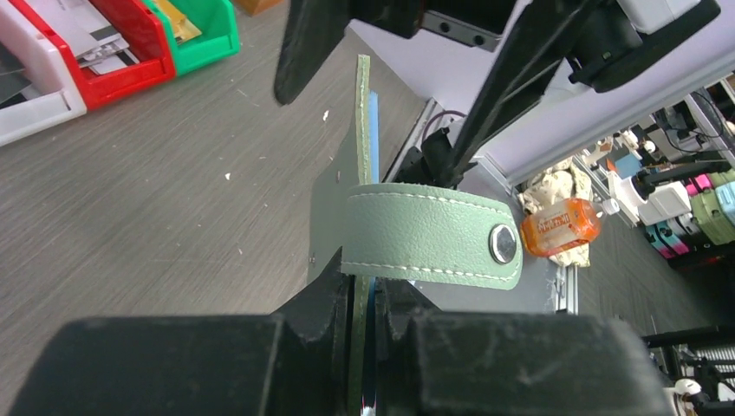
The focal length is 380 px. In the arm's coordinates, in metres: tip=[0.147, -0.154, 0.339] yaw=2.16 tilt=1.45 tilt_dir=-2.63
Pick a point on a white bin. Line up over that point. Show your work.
White bin: at (44, 112)
Spot straight below the gripper: (185, 368)
Gap right in the picture: about -0.194 m
Gap up in the picture: about 0.214 m
Picture right, in the arm's axes = (cos(yaw), sin(yaw)) = (cos(2.16), sin(2.16)) = (-0.556, 0.831)
Picture up, in the arm's axes = (-sin(yaw), cos(yaw)) = (-0.831, -0.556)
Move = gap right * picture right + gap up * picture up = -0.194 * (-0.556, 0.831) + 0.214 * (-0.831, -0.556) = (-0.070, -0.280) m
New position = tip + move = (0.147, -0.154) + (-0.070, -0.280) = (0.077, -0.434) m
Distance to move = sqrt((-0.070)^2 + (-0.280)^2) = 0.289 m
Already lined up (within 0.02 m)? 0.289 >= 0.02, so no
